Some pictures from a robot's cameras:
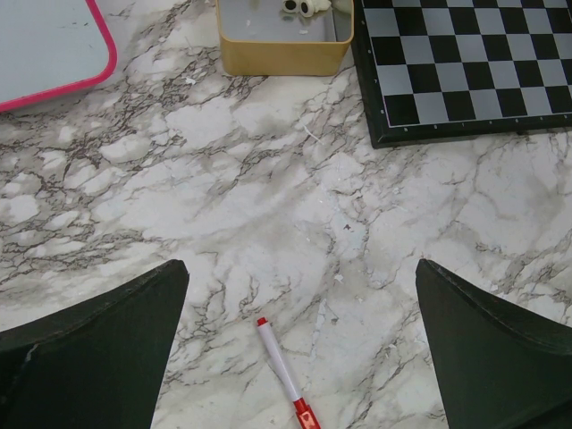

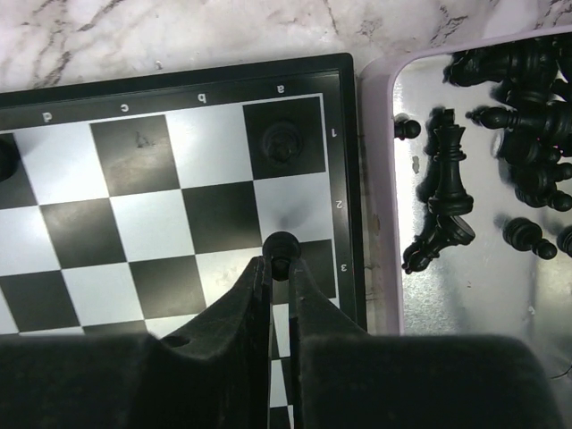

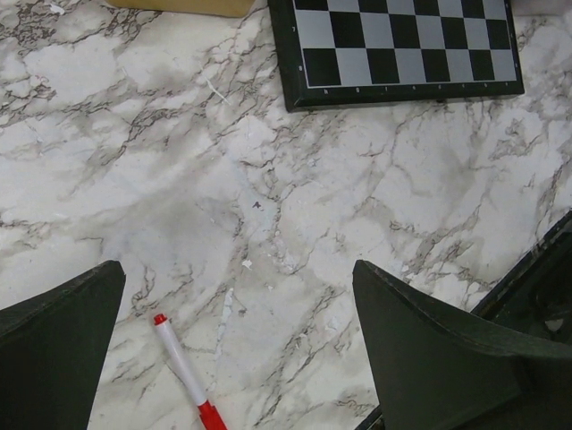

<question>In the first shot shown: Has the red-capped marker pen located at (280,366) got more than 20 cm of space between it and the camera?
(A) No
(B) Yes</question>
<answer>B</answer>
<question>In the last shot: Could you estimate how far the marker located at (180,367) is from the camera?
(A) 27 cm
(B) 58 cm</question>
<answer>A</answer>
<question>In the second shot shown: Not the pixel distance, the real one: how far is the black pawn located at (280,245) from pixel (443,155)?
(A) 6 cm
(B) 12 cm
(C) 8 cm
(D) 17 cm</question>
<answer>C</answer>
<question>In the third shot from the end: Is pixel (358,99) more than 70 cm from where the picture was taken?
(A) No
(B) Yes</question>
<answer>A</answer>
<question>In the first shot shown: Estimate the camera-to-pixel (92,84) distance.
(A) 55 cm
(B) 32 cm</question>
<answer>B</answer>
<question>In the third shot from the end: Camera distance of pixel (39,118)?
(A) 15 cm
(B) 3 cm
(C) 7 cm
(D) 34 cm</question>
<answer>D</answer>
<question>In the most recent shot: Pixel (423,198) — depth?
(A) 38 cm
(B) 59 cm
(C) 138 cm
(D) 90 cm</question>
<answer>A</answer>
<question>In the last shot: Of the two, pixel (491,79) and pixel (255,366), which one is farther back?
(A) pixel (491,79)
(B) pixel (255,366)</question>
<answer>A</answer>
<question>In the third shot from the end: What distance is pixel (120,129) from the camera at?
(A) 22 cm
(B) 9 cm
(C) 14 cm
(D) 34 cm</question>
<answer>D</answer>
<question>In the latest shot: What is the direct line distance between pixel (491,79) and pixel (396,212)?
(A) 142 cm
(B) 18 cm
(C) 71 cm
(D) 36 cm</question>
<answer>B</answer>
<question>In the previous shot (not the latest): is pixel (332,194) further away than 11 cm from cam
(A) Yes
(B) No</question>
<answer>A</answer>
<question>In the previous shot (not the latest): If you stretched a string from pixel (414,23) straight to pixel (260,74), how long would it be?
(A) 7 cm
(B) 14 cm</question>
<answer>A</answer>
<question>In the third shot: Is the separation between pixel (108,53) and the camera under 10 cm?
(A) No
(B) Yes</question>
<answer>A</answer>
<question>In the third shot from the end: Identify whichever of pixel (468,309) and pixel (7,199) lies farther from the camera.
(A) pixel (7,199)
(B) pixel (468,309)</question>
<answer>A</answer>
